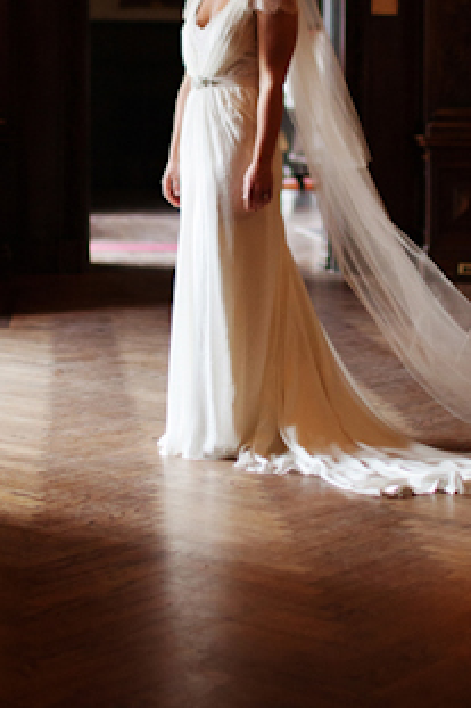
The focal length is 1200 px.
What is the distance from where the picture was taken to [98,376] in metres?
4.84

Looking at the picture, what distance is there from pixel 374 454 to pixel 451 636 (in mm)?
1245

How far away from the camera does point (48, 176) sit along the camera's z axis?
27.3 ft

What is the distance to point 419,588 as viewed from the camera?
256cm

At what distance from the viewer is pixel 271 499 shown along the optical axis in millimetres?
3178

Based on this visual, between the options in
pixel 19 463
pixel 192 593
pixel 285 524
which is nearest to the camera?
pixel 192 593

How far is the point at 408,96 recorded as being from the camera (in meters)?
8.54

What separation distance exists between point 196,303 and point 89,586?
1.22 metres

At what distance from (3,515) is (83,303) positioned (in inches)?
158

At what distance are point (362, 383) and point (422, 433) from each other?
869mm

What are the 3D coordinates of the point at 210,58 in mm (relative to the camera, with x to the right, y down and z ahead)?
(-75, -890, 3537)

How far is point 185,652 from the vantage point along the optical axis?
2214 millimetres

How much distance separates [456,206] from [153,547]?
6124mm

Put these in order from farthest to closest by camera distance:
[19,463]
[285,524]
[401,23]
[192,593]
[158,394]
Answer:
[401,23], [158,394], [19,463], [285,524], [192,593]

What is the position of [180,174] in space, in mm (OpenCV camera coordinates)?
(-172, -568, 3750)

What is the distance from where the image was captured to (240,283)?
3.54 metres

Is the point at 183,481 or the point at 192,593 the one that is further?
the point at 183,481

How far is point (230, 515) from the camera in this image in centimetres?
303

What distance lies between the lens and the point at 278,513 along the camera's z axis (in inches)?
120

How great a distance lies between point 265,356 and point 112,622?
139 cm

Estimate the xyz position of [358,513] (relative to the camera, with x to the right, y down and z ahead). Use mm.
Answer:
(306, 391, 3086)

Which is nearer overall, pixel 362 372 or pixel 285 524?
pixel 285 524

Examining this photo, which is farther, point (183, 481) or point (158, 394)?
point (158, 394)
